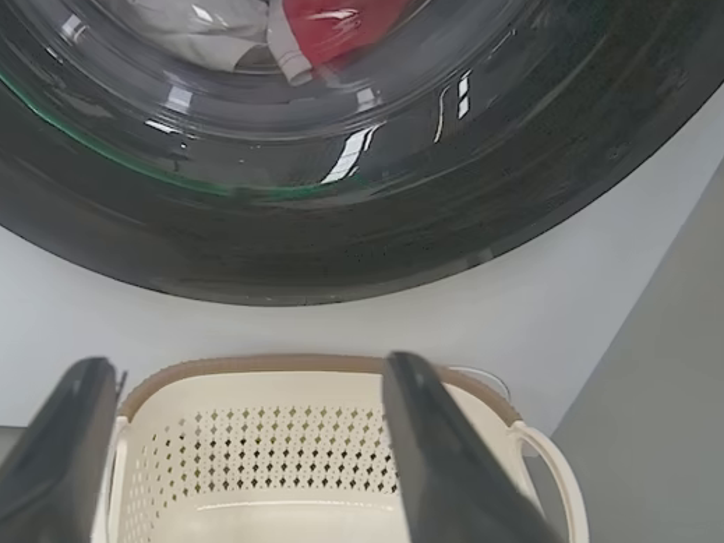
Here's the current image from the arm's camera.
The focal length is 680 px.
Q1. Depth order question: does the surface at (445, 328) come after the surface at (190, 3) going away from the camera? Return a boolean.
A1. True

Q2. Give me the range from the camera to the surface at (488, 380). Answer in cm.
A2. About 57.0 cm

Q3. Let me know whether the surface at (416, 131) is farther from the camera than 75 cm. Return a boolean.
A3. False

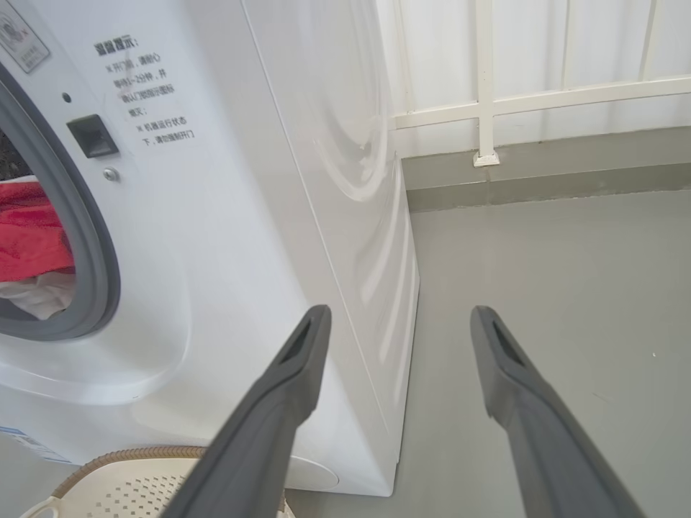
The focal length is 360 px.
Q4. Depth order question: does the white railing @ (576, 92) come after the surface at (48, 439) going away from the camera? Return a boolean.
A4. True

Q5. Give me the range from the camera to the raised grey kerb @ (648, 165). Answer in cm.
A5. About 86.5 cm

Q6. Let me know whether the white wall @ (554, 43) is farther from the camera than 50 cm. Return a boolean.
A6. True

